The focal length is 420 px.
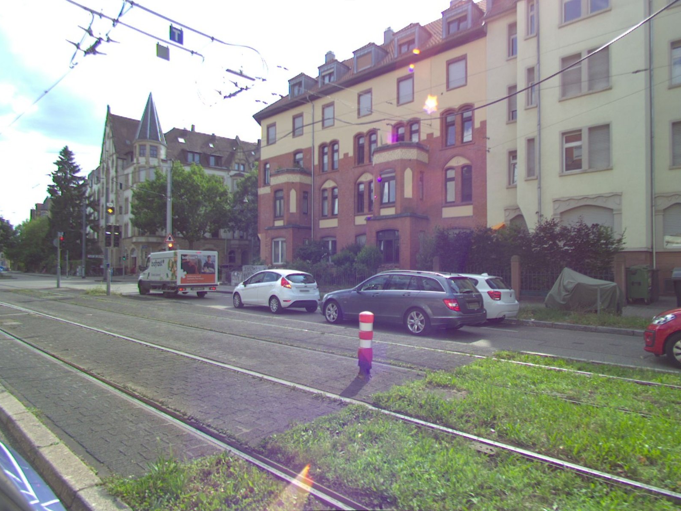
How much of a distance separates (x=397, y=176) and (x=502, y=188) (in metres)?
6.01

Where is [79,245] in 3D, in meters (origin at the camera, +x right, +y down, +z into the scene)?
(-41.99, -1.54, 69.77)

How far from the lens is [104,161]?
7004 cm

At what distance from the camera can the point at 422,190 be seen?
26176 mm

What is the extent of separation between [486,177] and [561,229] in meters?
8.61

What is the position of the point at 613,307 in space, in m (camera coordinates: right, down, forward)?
(7.87, 1.45, 12.04)

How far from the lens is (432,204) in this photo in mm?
25969

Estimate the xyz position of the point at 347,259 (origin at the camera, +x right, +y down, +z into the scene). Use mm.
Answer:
(425, 255, 25628)

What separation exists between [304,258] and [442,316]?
21.8 metres

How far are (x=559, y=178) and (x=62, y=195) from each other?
7468 cm

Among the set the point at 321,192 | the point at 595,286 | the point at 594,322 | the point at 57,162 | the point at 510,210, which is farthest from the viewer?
the point at 57,162

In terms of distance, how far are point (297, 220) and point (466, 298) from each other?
79.4 feet

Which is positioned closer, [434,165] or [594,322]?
[594,322]

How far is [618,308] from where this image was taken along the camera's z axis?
453 inches

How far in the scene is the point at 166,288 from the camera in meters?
21.2

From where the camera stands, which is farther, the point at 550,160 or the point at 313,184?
the point at 313,184

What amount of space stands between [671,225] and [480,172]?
9.28 metres

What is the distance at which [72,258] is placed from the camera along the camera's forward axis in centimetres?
6866

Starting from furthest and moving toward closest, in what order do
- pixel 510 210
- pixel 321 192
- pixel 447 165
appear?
pixel 321 192, pixel 447 165, pixel 510 210

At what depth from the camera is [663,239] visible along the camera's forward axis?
1795cm

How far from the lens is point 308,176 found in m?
33.3

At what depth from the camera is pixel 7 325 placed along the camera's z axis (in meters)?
10.4

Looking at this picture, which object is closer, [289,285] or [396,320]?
[396,320]
